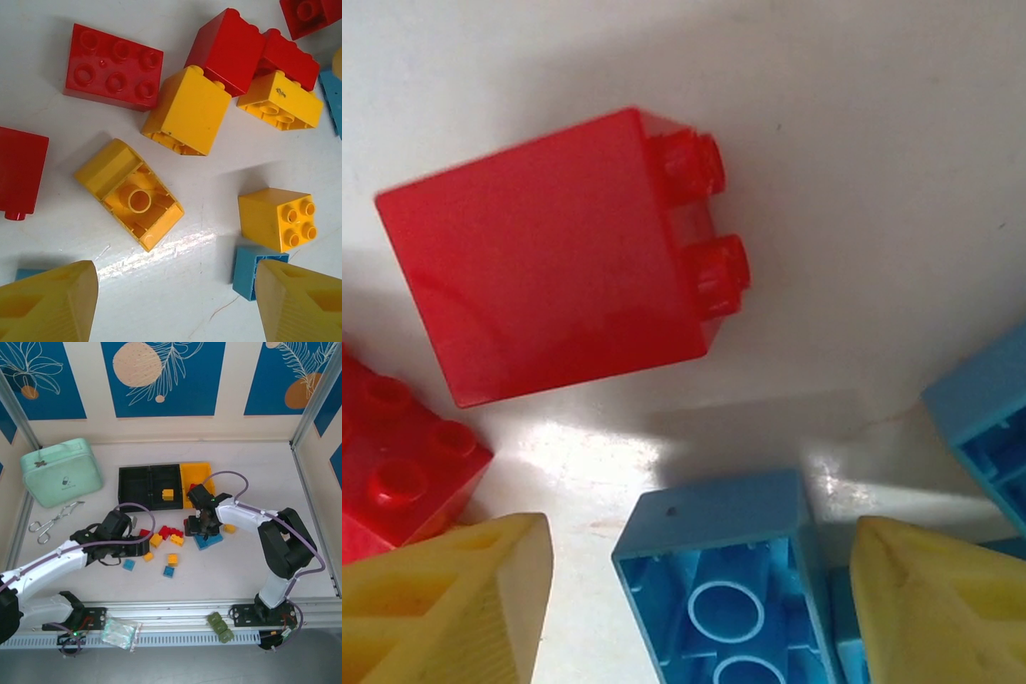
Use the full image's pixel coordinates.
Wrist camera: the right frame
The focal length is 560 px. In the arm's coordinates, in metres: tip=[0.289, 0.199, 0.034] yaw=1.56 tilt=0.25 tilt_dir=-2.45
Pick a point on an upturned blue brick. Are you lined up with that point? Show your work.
Upturned blue brick: at (726, 579)
Where the gripper would land: (702, 541)
Offset right in the picture ≈ 0.004 m
Offset up in the picture ≈ -0.005 m
Picture right, in the arm's axes = (cos(yaw), sin(yaw)) = (cos(1.56), sin(1.56)) = (0.011, 1.000)
Picture up, in the arm's axes = (-sin(yaw), cos(yaw)) = (-1.000, 0.011)
Move = offset right · picture right + offset up · picture up = 0.004 · (0.011, 1.000) + (-0.005) · (-1.000, 0.011) = (0.005, 0.004) m
Goal = tip + move = (0.289, 0.199) + (0.005, 0.004) = (0.294, 0.203) m
Length of the move = √(0.005² + 0.004²) = 0.006 m
Lined up (within 0.02 m)? 0.006 < 0.02, so yes
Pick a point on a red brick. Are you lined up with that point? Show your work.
Red brick: at (554, 257)
Where the gripper would land: (702, 541)
Offset right in the picture ≈ -0.018 m
Offset up in the picture ≈ 0.049 m
Picture right, in the arm's axes = (cos(yaw), sin(yaw)) = (cos(1.56), sin(1.56)) = (0.011, 1.000)
Picture up, in the arm's axes = (-sin(yaw), cos(yaw)) = (-1.000, 0.011)
Move = offset right · picture right + offset up · picture up = -0.018 · (0.011, 1.000) + 0.049 · (-1.000, 0.011) = (-0.049, -0.017) m
Goal = tip + move = (0.289, 0.199) + (-0.049, -0.017) = (0.240, 0.182) m
Length of the move = √((-0.049)² + (-0.017)²) = 0.052 m
Lined up (within 0.02 m)? 0.052 ≥ 0.02, so no
